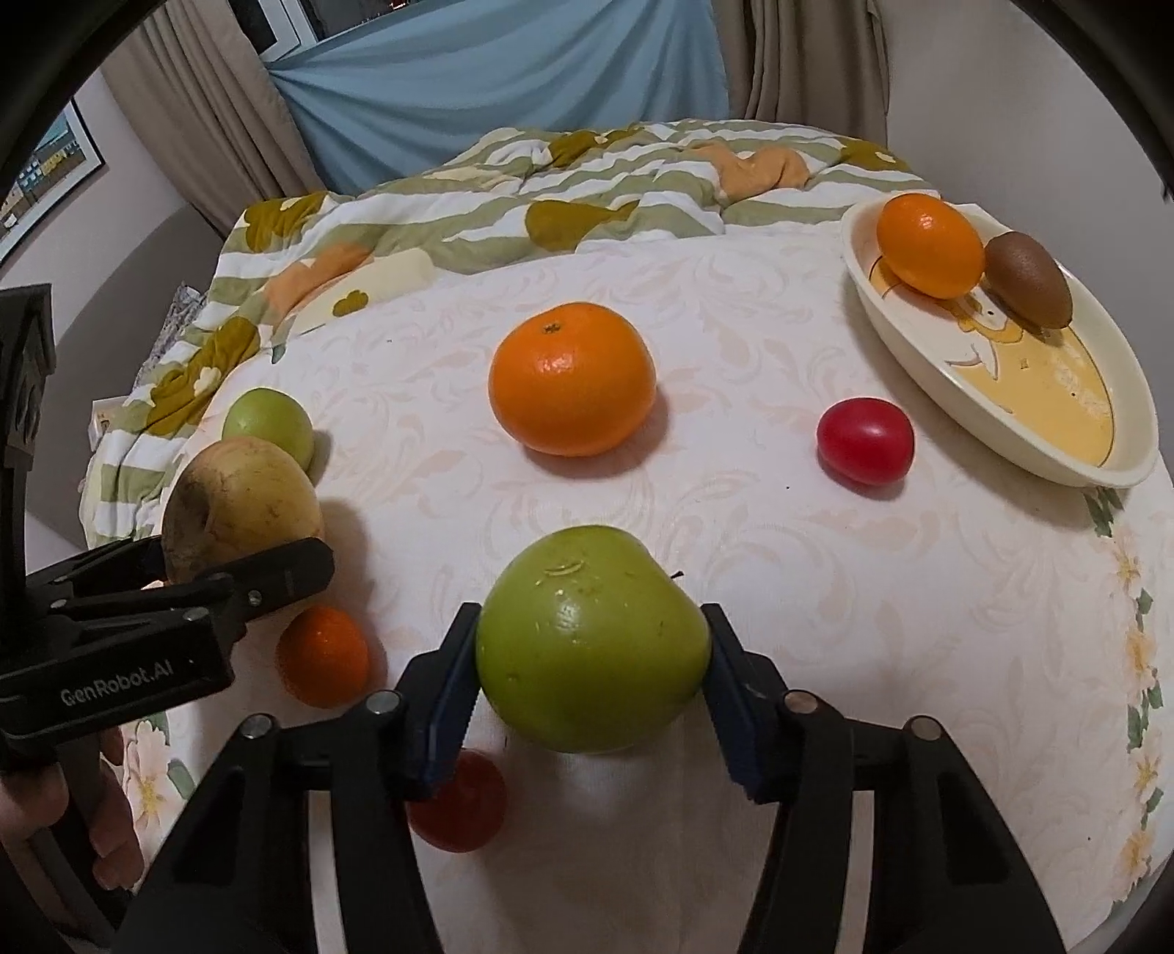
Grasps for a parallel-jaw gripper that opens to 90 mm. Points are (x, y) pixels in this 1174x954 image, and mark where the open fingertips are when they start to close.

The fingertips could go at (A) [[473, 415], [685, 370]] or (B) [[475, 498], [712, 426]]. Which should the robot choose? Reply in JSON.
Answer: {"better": "A", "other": "slips"}

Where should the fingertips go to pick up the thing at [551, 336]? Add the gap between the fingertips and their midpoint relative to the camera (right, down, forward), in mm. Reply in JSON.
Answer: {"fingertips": [[470, 440], [688, 374]], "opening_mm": 84, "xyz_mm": [-4, -35, 160]}

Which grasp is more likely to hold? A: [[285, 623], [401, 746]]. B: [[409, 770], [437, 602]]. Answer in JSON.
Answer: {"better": "A", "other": "misses"}

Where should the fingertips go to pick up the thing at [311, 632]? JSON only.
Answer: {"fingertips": [[328, 738], [358, 589]]}

